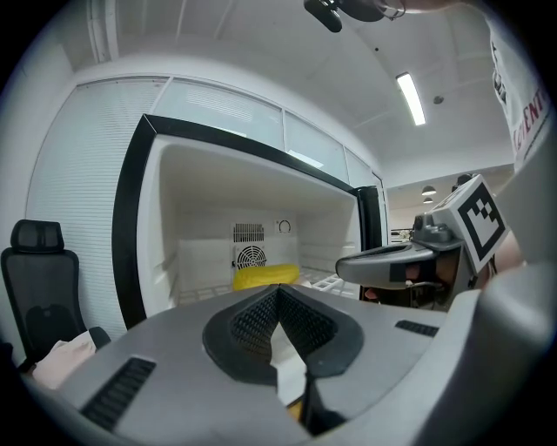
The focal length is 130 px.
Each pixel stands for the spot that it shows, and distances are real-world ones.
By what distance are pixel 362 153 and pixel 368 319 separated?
2.872m

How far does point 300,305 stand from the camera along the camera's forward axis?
78 millimetres

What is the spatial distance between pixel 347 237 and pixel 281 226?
0.189m

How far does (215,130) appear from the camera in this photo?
102mm

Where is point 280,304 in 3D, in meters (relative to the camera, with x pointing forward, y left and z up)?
(0.097, -0.002, -0.069)

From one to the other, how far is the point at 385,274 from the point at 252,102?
1446mm

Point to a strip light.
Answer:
(411, 98)

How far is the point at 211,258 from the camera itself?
0.269 metres

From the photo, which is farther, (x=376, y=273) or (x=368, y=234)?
(x=368, y=234)

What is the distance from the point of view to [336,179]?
0.754ft

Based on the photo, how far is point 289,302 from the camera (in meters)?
0.088

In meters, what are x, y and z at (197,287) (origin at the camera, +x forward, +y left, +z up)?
(0.241, 0.176, -0.143)

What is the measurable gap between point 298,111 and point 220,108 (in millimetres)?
893

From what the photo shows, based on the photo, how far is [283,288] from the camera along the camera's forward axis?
9.7cm

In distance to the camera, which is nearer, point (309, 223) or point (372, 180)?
point (309, 223)

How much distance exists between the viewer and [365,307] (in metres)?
0.061

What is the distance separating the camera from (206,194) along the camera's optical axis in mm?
198

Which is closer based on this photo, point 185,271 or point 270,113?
point 185,271
